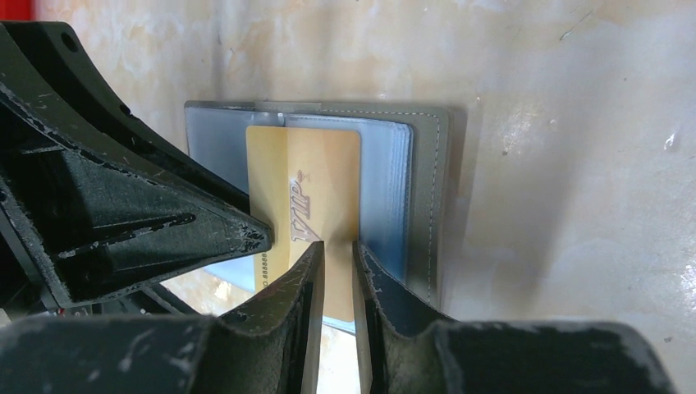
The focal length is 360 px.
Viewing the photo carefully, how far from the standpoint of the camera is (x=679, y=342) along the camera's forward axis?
0.326 feet

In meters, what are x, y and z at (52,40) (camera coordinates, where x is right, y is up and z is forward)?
(-0.111, 0.060, 0.132)

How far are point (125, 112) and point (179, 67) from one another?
0.230ft

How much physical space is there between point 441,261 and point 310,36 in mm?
109

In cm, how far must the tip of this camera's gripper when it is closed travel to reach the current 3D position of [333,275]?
1.6

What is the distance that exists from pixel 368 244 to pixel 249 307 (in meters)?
0.07

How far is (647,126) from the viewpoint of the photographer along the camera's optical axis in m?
0.10

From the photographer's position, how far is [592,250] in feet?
0.35

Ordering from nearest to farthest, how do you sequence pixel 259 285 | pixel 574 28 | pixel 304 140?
pixel 574 28 → pixel 304 140 → pixel 259 285

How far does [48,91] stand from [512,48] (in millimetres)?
153

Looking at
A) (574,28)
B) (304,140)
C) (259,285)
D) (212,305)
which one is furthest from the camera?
(212,305)

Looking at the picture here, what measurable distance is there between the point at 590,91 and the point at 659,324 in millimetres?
70

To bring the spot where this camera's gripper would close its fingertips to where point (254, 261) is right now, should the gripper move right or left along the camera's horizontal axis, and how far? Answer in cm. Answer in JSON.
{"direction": "left", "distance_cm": 4.2}

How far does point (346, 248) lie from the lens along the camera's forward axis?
0.498ft

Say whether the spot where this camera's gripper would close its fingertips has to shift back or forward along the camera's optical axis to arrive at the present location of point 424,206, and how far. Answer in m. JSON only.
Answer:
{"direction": "back", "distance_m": 0.018}

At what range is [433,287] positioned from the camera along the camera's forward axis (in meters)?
0.14

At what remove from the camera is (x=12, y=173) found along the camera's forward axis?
0.376 feet

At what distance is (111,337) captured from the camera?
3.2cm

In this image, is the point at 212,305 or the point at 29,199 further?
the point at 212,305

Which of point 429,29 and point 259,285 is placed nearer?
point 429,29

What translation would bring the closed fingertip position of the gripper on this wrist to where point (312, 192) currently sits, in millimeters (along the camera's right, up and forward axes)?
(-11, 23, 3)

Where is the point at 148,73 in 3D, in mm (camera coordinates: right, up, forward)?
(-131, 83, 231)

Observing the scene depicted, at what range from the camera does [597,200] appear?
105mm

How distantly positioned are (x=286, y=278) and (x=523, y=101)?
9.1cm

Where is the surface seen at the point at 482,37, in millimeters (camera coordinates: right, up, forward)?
(44, 53, 115)

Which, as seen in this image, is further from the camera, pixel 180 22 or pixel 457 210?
pixel 180 22

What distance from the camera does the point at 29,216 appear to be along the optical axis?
0.393ft
